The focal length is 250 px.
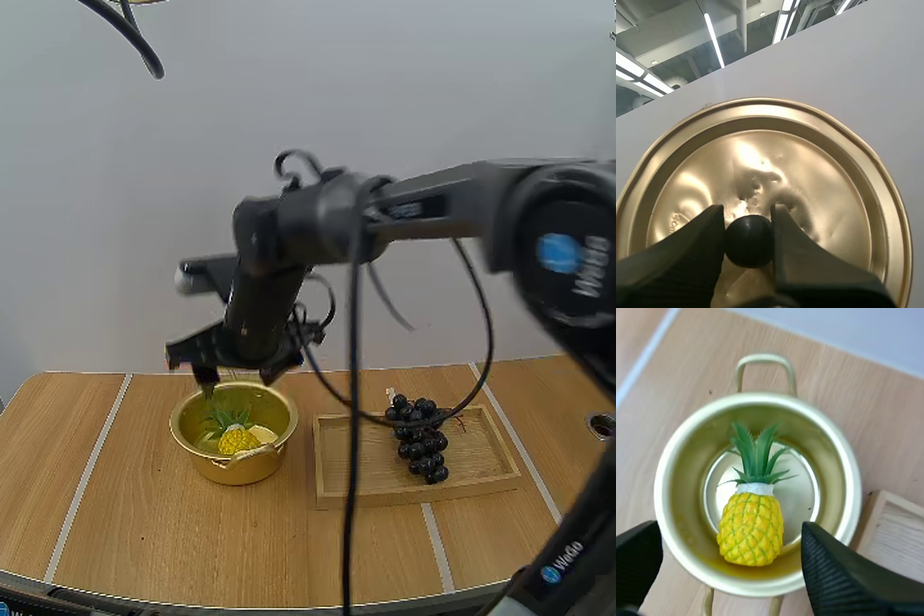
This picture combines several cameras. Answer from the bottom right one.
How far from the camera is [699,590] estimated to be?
0.865ft

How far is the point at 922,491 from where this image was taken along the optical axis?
0.283 meters

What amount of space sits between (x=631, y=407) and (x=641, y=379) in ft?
0.139

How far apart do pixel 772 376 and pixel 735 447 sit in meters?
0.114

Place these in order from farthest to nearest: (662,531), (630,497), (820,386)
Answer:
(820,386) → (630,497) → (662,531)

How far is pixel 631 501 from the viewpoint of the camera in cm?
29.3

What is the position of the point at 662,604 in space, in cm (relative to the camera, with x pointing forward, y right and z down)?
(26.1, -11.4, 15.2)

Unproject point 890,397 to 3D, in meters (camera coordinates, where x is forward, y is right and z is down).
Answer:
(0.316, 0.149, -0.080)

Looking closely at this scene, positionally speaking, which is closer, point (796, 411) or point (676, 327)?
point (796, 411)

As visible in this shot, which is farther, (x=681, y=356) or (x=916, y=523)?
(x=681, y=356)

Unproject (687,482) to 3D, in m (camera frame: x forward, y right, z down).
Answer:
(0.246, -0.081, 0.020)

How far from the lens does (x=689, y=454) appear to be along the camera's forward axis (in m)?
0.239

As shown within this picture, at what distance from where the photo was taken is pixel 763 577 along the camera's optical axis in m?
0.200

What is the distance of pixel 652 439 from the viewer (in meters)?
0.315

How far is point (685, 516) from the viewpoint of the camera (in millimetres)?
231

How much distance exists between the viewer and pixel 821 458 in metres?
0.245

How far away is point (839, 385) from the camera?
324 mm

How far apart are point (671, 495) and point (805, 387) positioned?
0.211 m

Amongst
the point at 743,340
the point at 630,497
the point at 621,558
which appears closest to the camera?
the point at 621,558

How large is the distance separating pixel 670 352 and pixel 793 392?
0.186m

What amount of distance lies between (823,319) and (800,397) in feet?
0.410

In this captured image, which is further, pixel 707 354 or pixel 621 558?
pixel 707 354

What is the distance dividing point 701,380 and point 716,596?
0.866 ft
